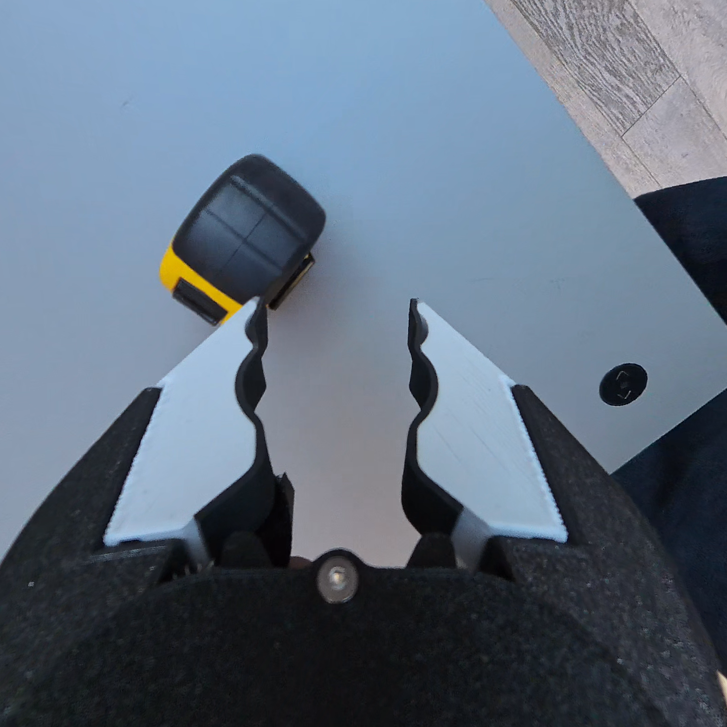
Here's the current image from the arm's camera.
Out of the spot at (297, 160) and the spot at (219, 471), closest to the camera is the spot at (219, 471).
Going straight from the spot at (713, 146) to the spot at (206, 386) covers 131.8 centimetres.
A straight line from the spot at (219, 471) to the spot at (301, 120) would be 20.1 centimetres long.
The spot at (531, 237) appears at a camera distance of 23.7 centimetres.
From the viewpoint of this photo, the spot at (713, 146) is 91.6 centimetres away.
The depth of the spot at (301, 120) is 19.7 centimetres.
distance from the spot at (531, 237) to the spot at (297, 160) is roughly 15.2 centimetres
